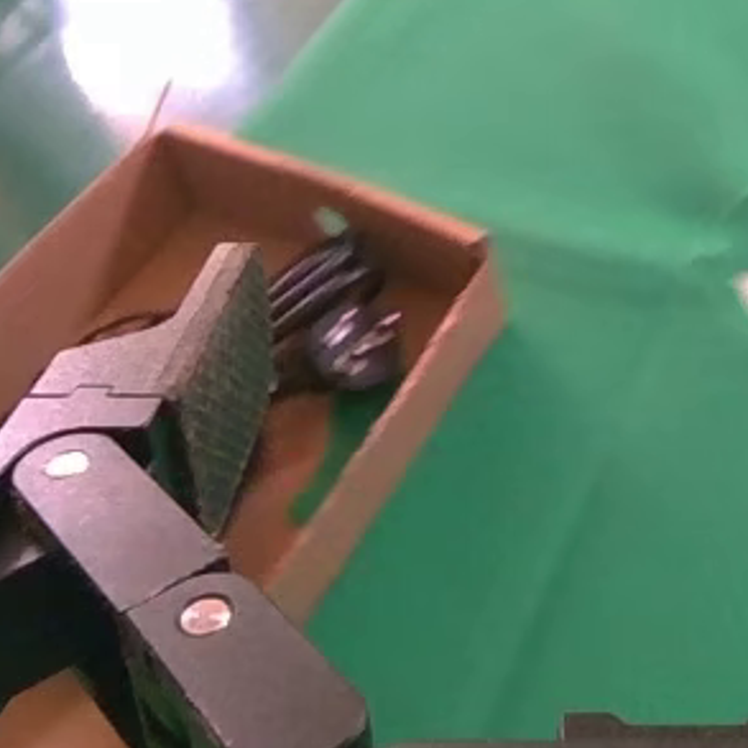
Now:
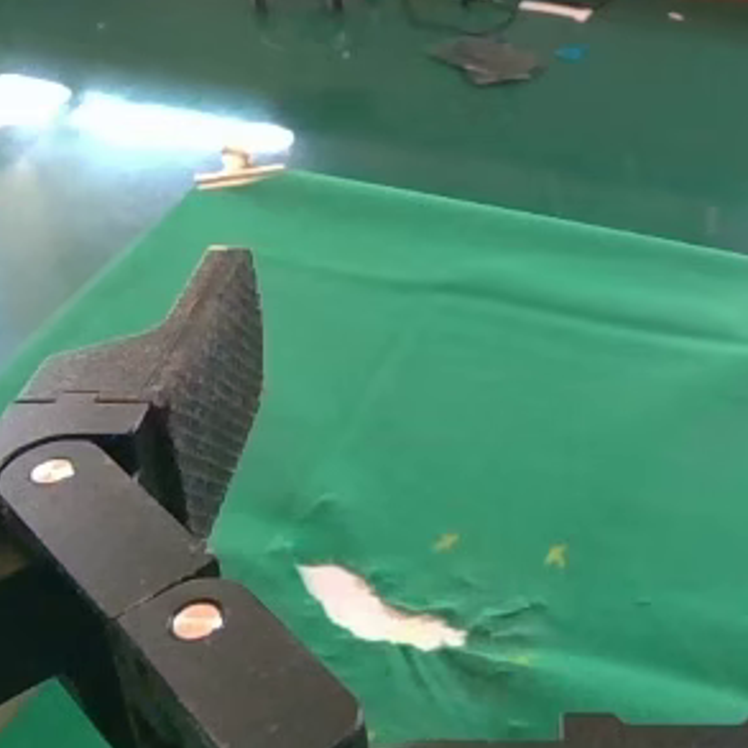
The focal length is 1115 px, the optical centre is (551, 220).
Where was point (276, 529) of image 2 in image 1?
[695, 230]
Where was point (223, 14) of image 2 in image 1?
out of view
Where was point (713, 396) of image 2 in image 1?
out of view
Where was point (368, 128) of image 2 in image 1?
out of view
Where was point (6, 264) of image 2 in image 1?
out of view
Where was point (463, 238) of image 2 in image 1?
out of view
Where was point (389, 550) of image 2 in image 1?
out of view
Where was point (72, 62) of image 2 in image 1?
out of view
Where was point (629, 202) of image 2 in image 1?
out of view
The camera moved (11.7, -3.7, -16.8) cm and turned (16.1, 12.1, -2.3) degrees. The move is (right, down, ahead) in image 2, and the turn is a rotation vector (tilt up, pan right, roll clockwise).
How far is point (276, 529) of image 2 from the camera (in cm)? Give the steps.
In image 1: (695, 230)
Lens distortion: small
Corrected for the turn = (695, 230) rotated by (-16.1, -12.1, 2.3) degrees = (451, 554)
Disparity in x = 451 - 276 = 175 px
Pixels from centre = 451 - 551 = -100 px
Depth = (focal length · move right - pixels from centre · move ahead) / disparity = (1115 · 11.7 - (-100) · (-16.8)) / 175 = (13045.5 - 1680) / 175 = 11365.5 / 175 = 64.9 cm
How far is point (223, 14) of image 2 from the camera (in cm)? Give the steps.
In image 1: out of view, so can't triangulate
Estimated depth ≈ 309.0 cm
